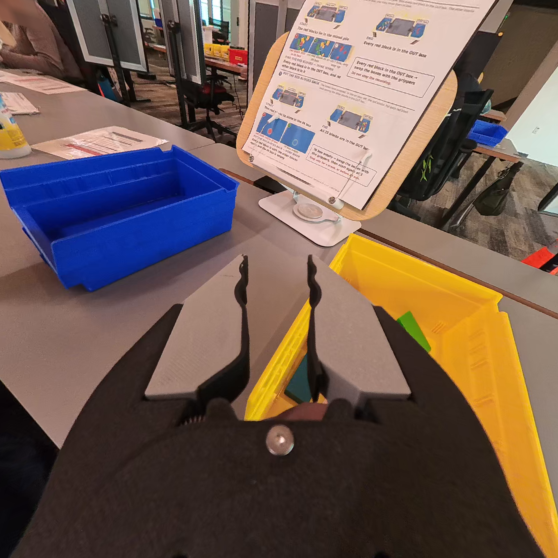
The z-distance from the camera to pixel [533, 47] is 4.571 metres.
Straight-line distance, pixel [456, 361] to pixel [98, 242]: 0.490 metres.
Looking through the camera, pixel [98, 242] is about 0.298 metres away.
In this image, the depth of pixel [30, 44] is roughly 1.249 metres.
